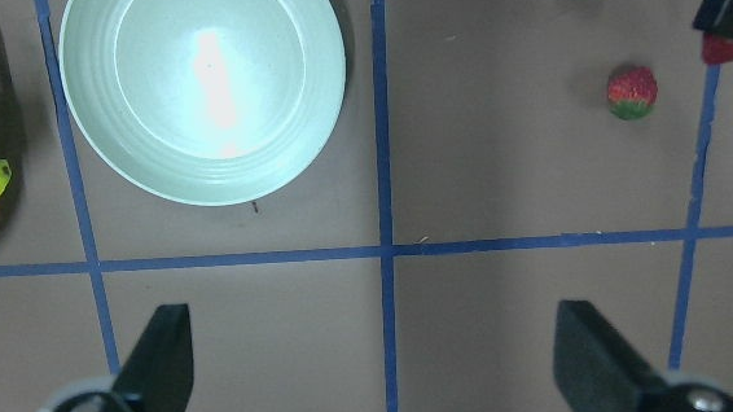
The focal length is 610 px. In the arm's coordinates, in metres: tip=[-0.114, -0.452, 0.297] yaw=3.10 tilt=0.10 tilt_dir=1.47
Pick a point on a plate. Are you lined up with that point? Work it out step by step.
Plate: pixel (202, 49)
Going straight down, the gripper lands at: (355, 96)
Error right in the picture ≈ -0.109 m
Error up in the picture ≈ 0.036 m
Picture right, in the arm's axes = (cos(yaw), sin(yaw)) = (cos(3.10), sin(3.10)) = (-0.999, 0.042)
Picture up, in the arm's axes = (-sin(yaw), cos(yaw)) = (-0.042, -0.999)
Move = error right · picture right + error up · picture up = -0.109 · (-0.999, 0.042) + 0.036 · (-0.042, -0.999) = (0.107, -0.041) m
Goal = tip + move = (-0.114, -0.452) + (0.107, -0.041) = (-0.007, -0.493) m
Length of the move = √(0.107² + (-0.041)²) = 0.115 m
Lined up (within 0.02 m)? 0.115 ≥ 0.02, so no
